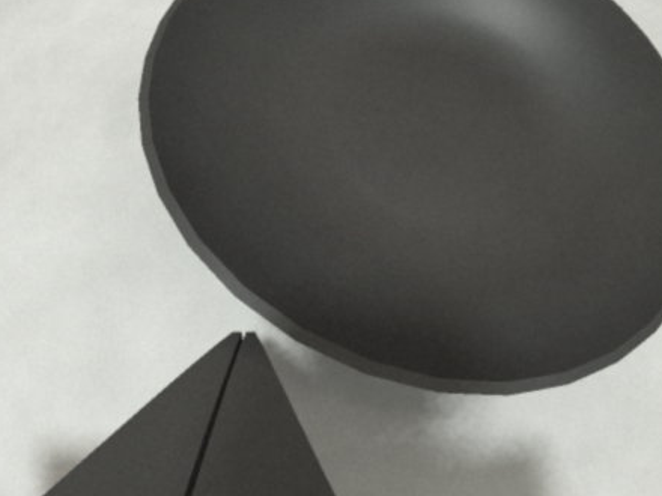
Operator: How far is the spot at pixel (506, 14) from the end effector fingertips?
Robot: 16.5 cm
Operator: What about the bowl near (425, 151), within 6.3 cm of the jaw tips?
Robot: no
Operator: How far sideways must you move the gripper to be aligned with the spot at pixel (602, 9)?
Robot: right: 13.4 cm
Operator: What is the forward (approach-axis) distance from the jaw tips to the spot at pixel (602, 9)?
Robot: 5.9 cm
